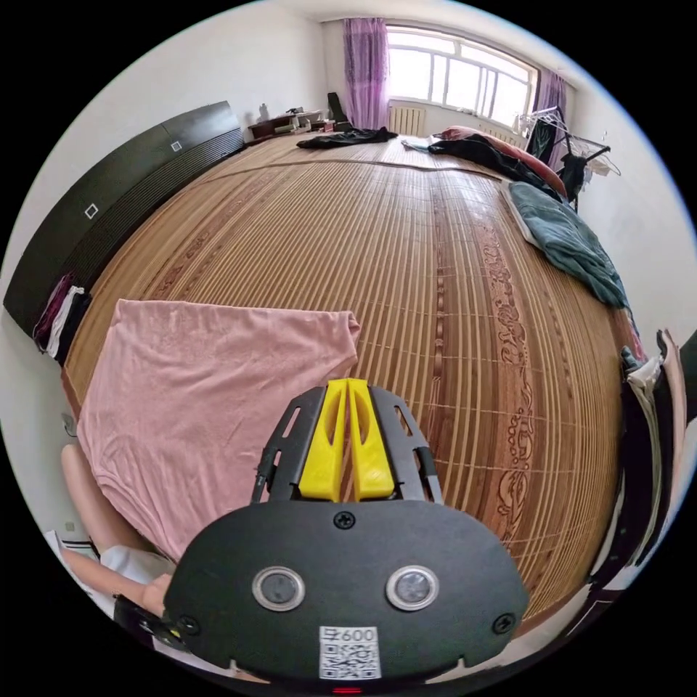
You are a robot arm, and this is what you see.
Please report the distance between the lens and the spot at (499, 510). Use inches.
6 inches
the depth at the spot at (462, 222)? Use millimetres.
334 millimetres
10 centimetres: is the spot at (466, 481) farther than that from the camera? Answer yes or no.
yes
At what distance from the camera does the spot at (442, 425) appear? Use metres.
0.20 metres
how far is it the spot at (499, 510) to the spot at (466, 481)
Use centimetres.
6 centimetres
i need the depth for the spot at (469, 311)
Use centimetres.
25 centimetres
